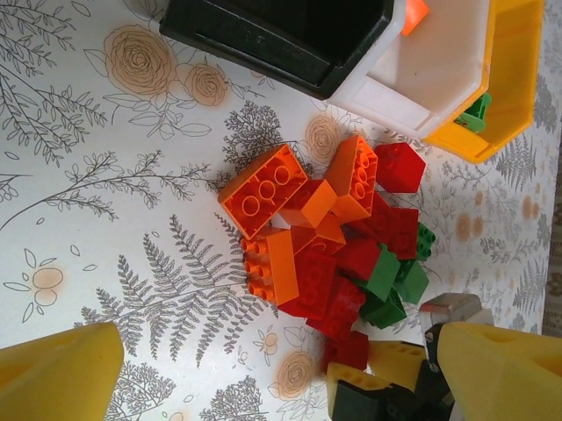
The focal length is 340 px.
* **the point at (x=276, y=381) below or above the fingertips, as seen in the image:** Below.
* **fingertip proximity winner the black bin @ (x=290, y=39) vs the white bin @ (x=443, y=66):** The black bin.
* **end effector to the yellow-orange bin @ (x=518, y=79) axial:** 12.4 inches.
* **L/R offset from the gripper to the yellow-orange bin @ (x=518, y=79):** Right: 9.7 inches.
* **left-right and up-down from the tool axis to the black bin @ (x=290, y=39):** Right: 0.1 inches; up: 3.0 inches.
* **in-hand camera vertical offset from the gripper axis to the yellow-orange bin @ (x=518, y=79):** Up: 1.6 inches.
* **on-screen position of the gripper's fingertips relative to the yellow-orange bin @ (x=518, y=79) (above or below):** Below.
